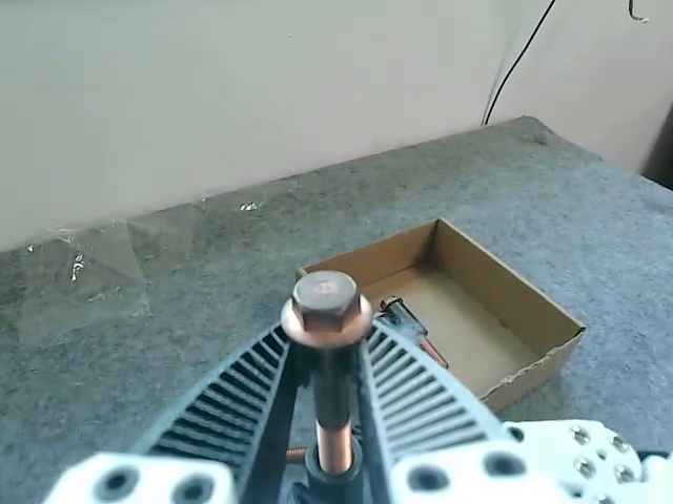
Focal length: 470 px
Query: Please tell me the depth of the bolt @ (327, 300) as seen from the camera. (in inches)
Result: 4.3 inches
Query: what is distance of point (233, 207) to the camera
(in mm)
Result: 510 millimeters
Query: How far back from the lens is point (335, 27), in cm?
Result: 49.2 centimeters
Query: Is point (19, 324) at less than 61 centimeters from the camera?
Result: yes
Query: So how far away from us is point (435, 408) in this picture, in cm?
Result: 9.1 centimeters
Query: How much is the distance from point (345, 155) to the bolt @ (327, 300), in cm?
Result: 50.6 centimeters
